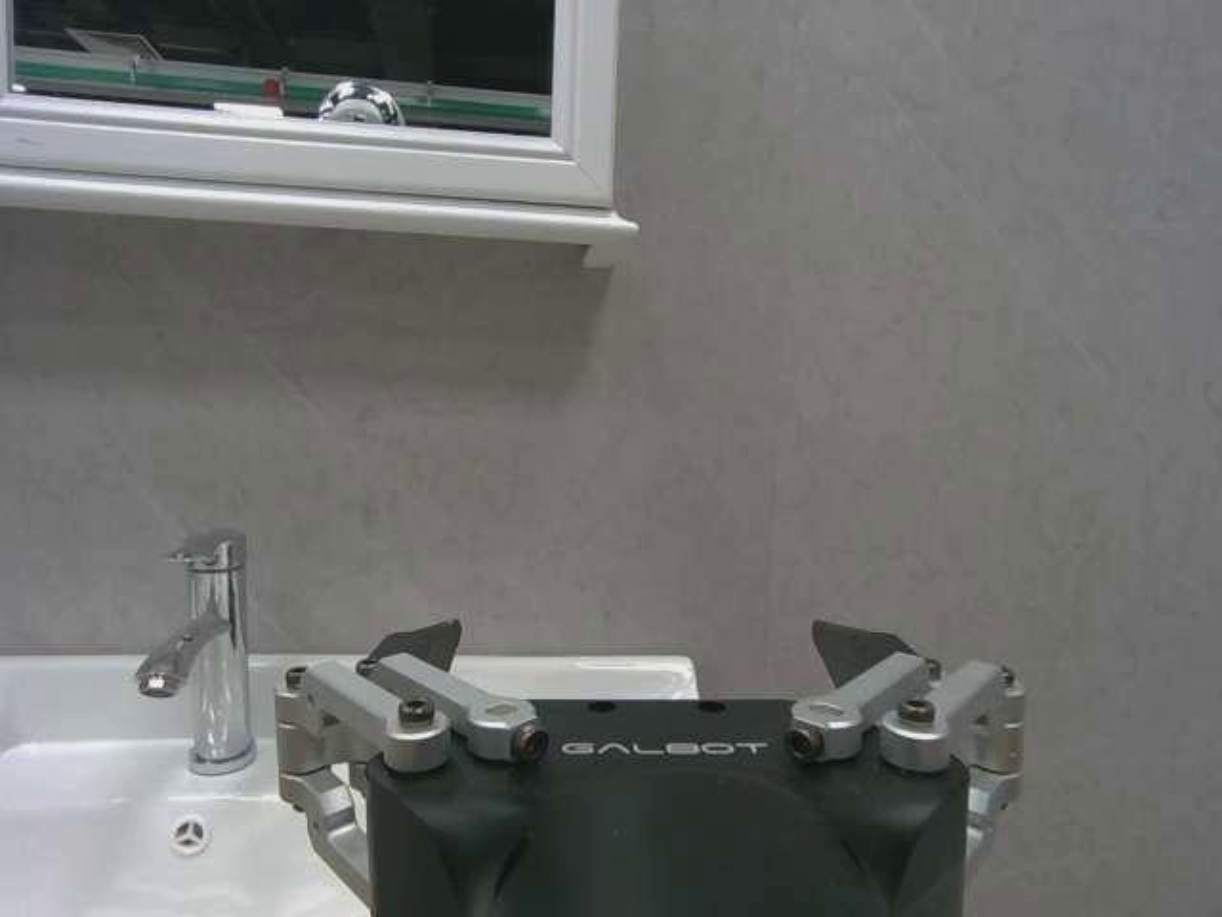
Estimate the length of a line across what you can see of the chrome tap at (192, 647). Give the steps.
True size ≈ 19.1 cm
Edge pixels: (187, 539), (198, 772)
Size in the image = √((198 − 187)² + (772 − 539)²) = 233 px
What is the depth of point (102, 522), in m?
0.645
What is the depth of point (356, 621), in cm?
68.3
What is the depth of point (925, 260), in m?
0.727
